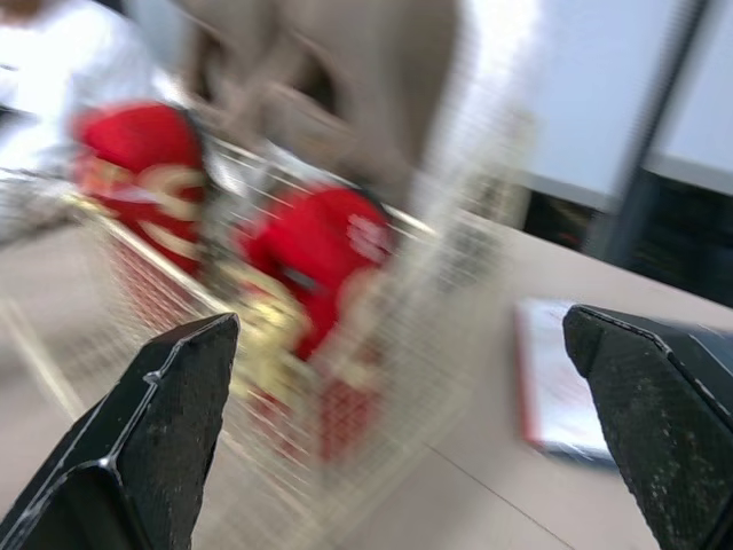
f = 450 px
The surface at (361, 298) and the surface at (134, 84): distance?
~93.9 centimeters
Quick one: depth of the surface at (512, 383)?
~37.1 centimeters
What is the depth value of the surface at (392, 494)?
~28.1 centimeters
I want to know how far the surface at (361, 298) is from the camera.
~18.3 centimeters
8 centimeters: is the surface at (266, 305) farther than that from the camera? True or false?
True
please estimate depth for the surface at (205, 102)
~28.3 centimeters
